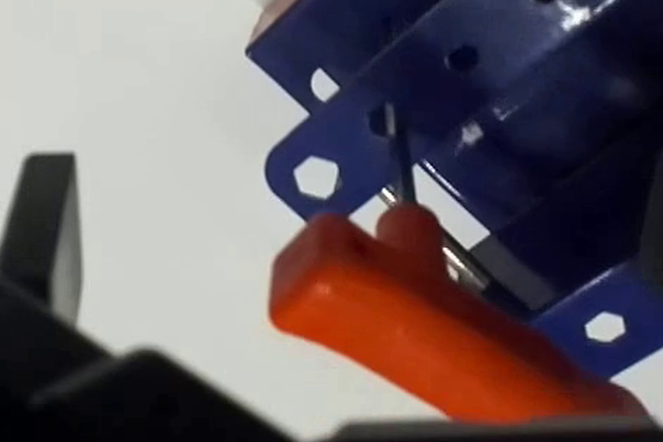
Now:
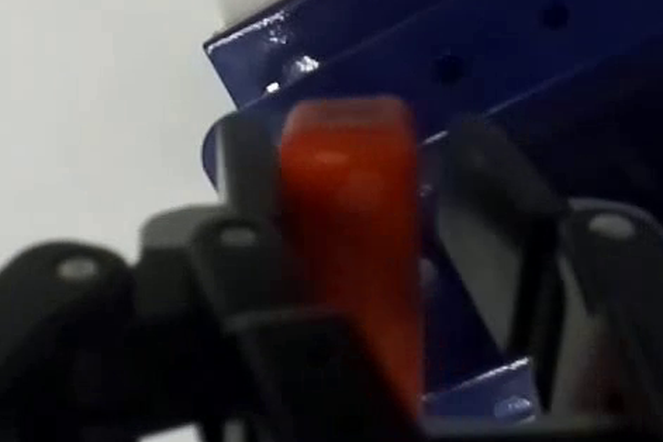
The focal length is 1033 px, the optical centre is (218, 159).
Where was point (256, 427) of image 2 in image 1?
on the gripper
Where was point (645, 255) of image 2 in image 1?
on the gripper
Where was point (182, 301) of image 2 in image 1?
on the gripper
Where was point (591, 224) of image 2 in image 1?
on the gripper
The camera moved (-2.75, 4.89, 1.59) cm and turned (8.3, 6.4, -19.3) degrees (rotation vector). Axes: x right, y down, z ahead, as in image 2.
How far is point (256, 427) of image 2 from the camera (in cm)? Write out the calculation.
In image 1: it moves with the camera, so can't triangulate
Estimated depth ≈ 9.9 cm
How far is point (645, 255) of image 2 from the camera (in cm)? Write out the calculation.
In image 1: it moves with the camera, so can't triangulate
Estimated depth ≈ 11.6 cm
